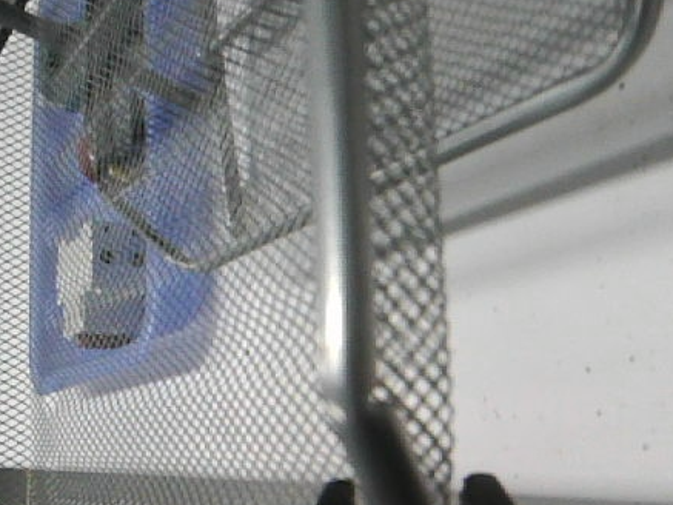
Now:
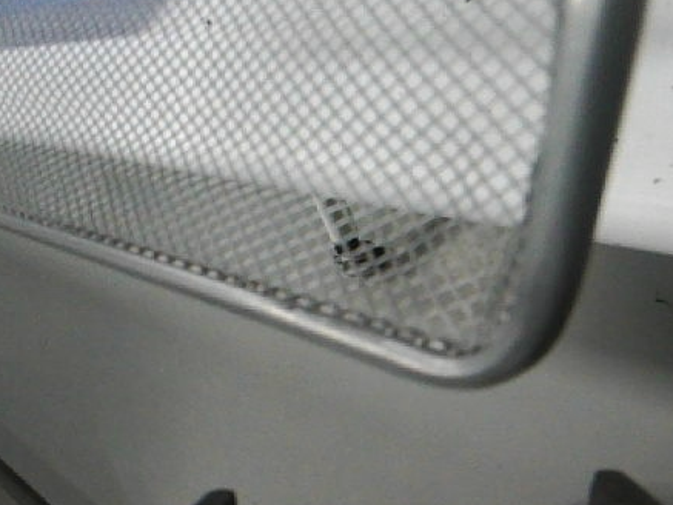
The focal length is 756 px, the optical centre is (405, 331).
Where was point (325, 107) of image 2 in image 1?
hidden
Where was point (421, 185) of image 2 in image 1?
hidden
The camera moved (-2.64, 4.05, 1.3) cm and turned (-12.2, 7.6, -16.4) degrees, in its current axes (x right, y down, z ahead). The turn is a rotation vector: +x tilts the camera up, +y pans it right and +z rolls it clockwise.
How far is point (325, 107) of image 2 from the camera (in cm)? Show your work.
Same point in image 1: hidden, so can't triangulate
Estimated depth ≈ 27.4 cm
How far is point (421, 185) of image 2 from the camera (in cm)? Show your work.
Same point in image 1: hidden, so can't triangulate
Estimated depth ≈ 24.0 cm
